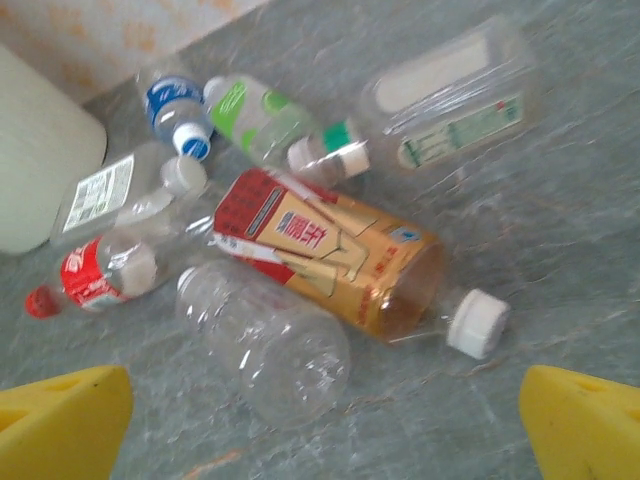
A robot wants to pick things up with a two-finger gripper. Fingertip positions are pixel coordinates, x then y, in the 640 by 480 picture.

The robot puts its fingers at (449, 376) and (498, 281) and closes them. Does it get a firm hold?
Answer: Yes

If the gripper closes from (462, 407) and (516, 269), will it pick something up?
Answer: Yes

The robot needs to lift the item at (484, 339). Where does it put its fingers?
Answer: [[455, 370], [505, 293]]

